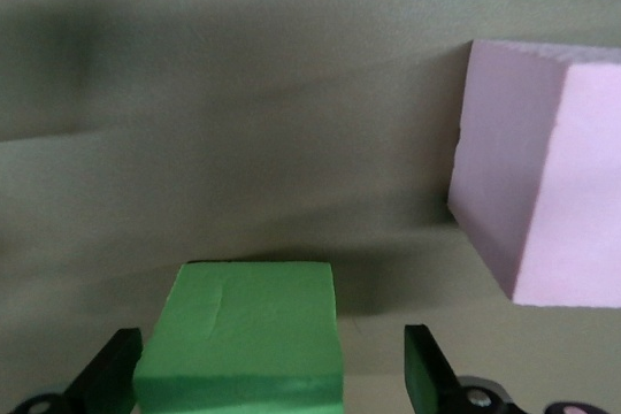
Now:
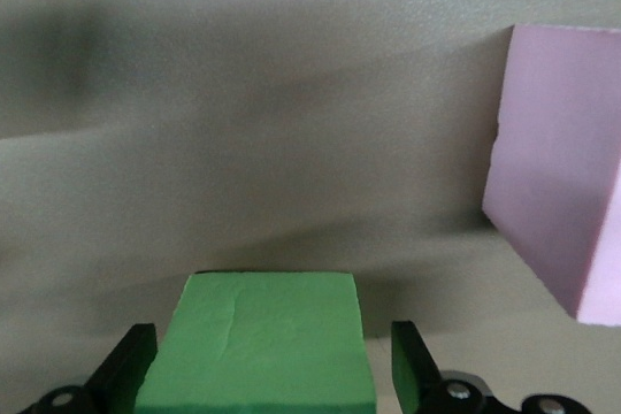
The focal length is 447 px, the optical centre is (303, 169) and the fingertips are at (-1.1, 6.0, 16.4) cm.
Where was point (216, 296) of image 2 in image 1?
[206, 283]
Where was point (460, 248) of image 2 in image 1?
[428, 240]
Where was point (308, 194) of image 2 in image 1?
[290, 191]
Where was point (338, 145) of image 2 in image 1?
[316, 147]
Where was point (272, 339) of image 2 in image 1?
[255, 320]
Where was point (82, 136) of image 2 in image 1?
[83, 138]
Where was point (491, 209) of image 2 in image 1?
[453, 206]
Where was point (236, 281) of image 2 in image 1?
[224, 270]
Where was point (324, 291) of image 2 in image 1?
[303, 278]
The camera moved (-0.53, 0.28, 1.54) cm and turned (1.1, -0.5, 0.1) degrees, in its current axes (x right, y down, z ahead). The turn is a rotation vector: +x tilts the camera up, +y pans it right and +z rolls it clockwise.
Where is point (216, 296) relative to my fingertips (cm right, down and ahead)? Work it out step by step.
Same point in image 1: (206, 283)
Lens distortion: small
Without the rotation = (206, 283) rotated by (-1.1, 0.5, -0.1) degrees = (210, 292)
Parallax in x = 210 - 216 = -6 px, too small to triangulate
Estimated depth ≈ 14.8 cm
Right of the camera = (x - centre x) × depth / focal length = (216 - 303) × 14.8 / 447 = -2.9 cm
Down from the camera = (y - centre y) × depth / focal length = (296 - 169) × 14.8 / 447 = 4.2 cm
Offset = (right, down, depth) - fingertips = (-2.9, 4.2, 14.8) - (-1.1, 6.0, 16.4) = (-1.8, -1.8, -1.6) cm
Between the fingers? no
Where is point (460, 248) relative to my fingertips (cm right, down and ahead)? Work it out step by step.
Same point in image 1: (428, 240)
Lens distortion: small
Without the rotation = (428, 240) rotated by (-1.1, 0.5, -0.1) degrees = (433, 249)
Parallax in x = 433 - 460 = -27 px
Pixels from centre = 433 - 303 = 130 px
Depth = (focal length × move right - pixels from centre × move ahead) / parallax = (447 × (-0.53) - 130 × 1.54) / (-27) = (-236.91 - 200.2) / (-27) = -437.11 / (-27) = 16.2 cm
Right of the camera = (x - centre x) × depth / focal length = (460 - 303) × 16.2 / 447 = 5.7 cm
Down from the camera = (y - centre y) × depth / focal length = (248 - 169) × 16.2 / 447 = 2.9 cm
Offset = (right, down, depth) - fingertips = (5.7, 2.9, 16.2) - (-1.1, 6.0, 16.4) = (6.8, -3.1, -0.2) cm
Between the fingers? no
